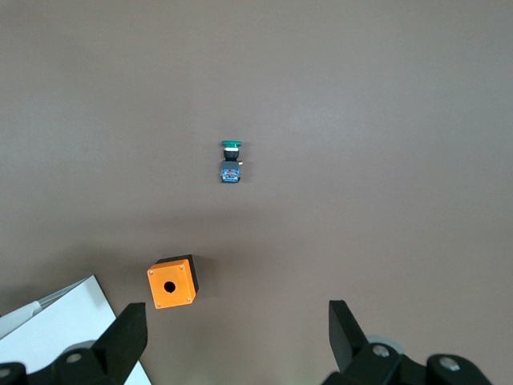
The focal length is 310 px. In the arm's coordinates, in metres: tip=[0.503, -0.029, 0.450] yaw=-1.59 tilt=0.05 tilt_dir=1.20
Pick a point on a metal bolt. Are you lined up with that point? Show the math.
Metal bolt: pixel (447, 362)
Going straight down, the gripper lands at: (262, 201)
Gap right in the picture ≈ 0.073 m
Gap up in the picture ≈ 0.013 m, ignoring height (the point only appears below the landing spot because of the viewpoint)
Picture right, in the arm's axes = (cos(yaw), sin(yaw)) = (cos(-1.59), sin(-1.59)) = (-0.019, -1.000)
Picture up, in the arm's axes = (-sin(yaw), cos(yaw)) = (1.000, -0.019)
Move = gap right × picture right + gap up × picture up = 0.073 × (-0.019, -1.000) + 0.013 × (1.000, -0.019) = (0.012, -0.073) m
Goal = tip + move = (0.503, -0.029) + (0.012, -0.073) = (0.515, -0.102) m
Length of the move = √(0.012² + (-0.073)²) = 0.074 m
Lined up (within 0.02 m)? 0.074 ≥ 0.02, so no
